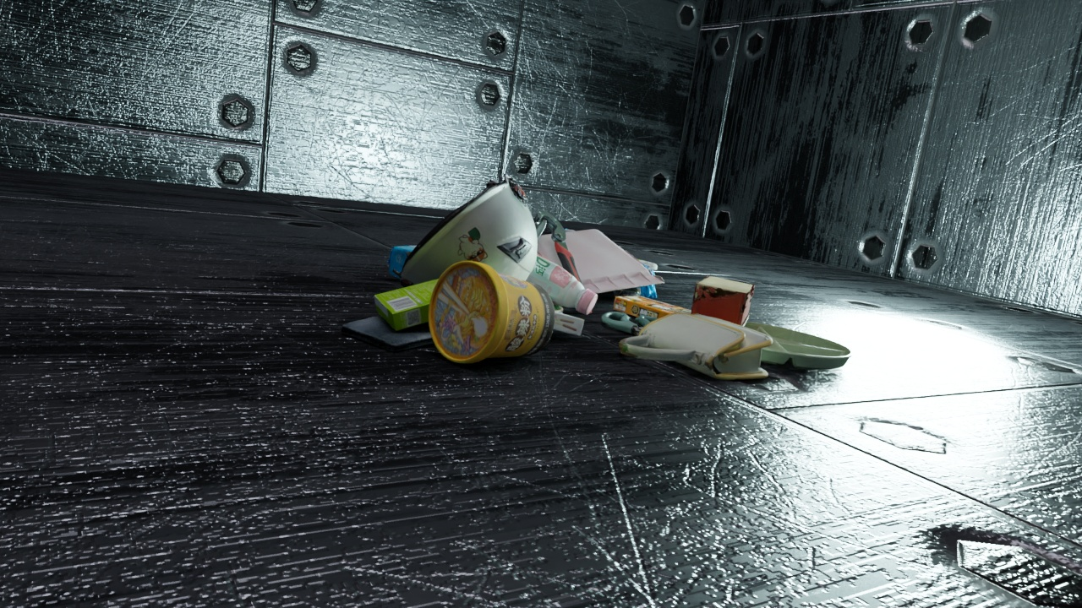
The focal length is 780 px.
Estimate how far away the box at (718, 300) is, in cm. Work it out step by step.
Edge pixels: (694, 292), (750, 305)
Real span ≈ 9.5 cm
Span in the image = √((750 - 694)² + (305 - 292)²) = 57 px
Distance from the camera = focal length · real span / span in the image = 780 · 9.5 / 57 = 130.0 cm
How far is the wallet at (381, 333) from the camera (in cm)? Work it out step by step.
Edge pixels: (342, 326), (431, 342)
Real span ≈ 11.5 cm
Span in the image = √((431 - 342)² + (342 - 326)²) = 90 px
Distance from the camera = focal length · real span / span in the image = 780 · 11.5 / 90 = 99.7 cm
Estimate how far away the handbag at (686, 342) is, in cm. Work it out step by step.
Edge pixels: (622, 339), (767, 377)
Real span ≈ 20.4 cm
Span in the image = √((767 - 622)² + (377 - 339)²) = 150 px
Distance from the camera = focal length · real span / span in the image = 780 · 20.4 / 150 = 106.1 cm
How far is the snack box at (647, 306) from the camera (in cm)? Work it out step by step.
Edge pixels: (614, 299), (691, 312)
Real span ≈ 13.7 cm
Span in the image = √((691 - 614)² + (312 - 299)²) = 78 px
Distance from the camera = focal length · real span / span in the image = 780 · 13.7 / 78 = 137.0 cm
